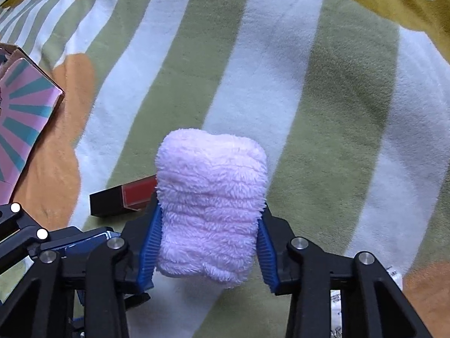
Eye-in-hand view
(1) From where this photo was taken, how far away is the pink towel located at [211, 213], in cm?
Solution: The camera is 9.8 cm from the pink towel located at [211, 213].
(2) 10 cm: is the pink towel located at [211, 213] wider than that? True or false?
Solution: false
